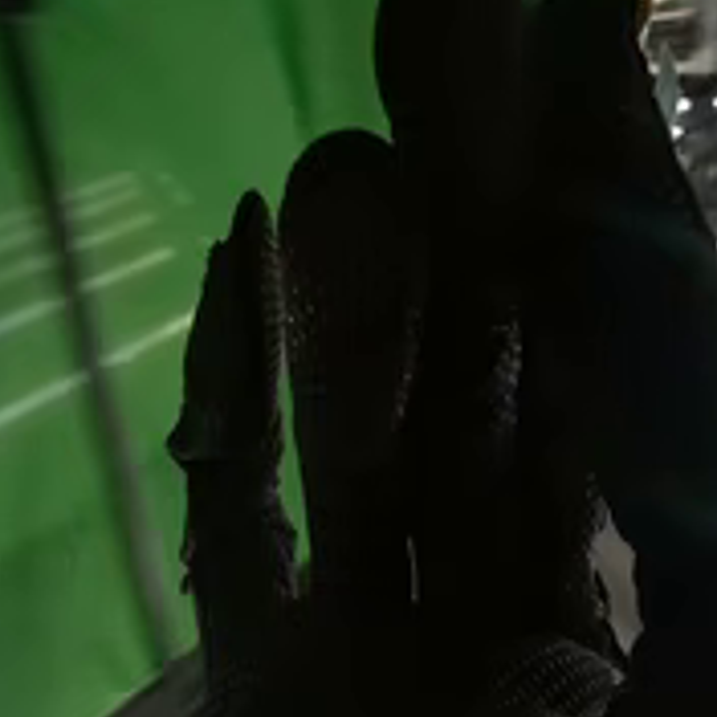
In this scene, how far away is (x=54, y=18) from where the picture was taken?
39.88 inches

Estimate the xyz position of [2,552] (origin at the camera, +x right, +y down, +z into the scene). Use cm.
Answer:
(-82.6, 25.4, 113.3)

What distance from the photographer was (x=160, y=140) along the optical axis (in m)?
1.124

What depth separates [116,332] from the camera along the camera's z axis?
45.22 inches

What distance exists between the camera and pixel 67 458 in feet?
3.795

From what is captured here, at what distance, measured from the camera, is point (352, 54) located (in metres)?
1.305

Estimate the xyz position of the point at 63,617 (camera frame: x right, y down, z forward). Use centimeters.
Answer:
(-73.9, 36.7, 121.0)

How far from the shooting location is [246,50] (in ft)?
3.863

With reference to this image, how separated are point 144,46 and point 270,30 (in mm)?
294

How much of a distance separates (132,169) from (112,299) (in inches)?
7.09

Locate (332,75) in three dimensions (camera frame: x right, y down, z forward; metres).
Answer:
(-0.071, -0.442, 1.287)

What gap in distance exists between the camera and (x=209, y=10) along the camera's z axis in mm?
1126

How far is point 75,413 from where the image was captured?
3.769ft

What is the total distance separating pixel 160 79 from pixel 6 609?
0.798 metres

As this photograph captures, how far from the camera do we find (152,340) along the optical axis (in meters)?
1.185

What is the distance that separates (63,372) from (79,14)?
45.3 centimetres

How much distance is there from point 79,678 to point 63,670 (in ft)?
0.132

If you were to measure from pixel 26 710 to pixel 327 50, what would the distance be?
123.0 centimetres
